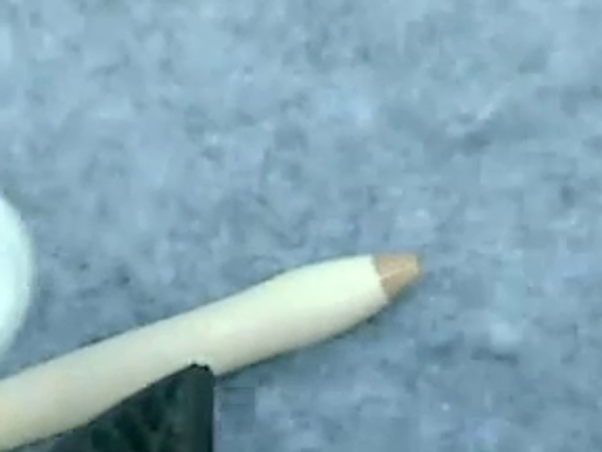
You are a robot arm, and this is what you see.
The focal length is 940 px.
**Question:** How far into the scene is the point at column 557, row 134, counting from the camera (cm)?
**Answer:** ~12.6 centimetres

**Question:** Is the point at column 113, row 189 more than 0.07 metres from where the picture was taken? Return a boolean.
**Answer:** True

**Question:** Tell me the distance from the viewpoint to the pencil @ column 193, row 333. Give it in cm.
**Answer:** ~13.8 centimetres

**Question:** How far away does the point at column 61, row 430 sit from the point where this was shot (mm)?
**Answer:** ~148 millimetres

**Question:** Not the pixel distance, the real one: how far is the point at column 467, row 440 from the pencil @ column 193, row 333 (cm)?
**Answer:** ~4.4 centimetres

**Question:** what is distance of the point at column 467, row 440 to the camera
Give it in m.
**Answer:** ~0.143 metres

